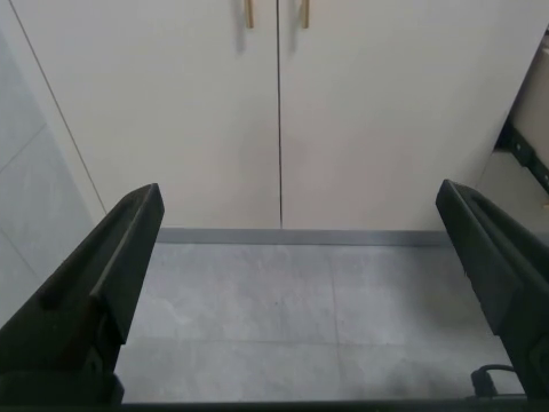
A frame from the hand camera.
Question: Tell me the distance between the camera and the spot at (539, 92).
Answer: The photo places the spot at (539, 92) at a depth of 620 millimeters.

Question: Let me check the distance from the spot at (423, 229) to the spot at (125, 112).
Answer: The actual distance between the spot at (423, 229) and the spot at (125, 112) is close to 720 millimeters.

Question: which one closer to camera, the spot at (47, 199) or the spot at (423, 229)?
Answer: In the depth comparison of the spot at (47, 199) and the spot at (423, 229), the closer one is the spot at (47, 199).

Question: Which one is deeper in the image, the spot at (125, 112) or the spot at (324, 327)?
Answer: In this photo, of the spot at (324, 327) and the spot at (125, 112), the more distant one is the spot at (324, 327).

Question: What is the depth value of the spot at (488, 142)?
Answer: The spot at (488, 142) lies at roughly 724 millimeters from the camera.

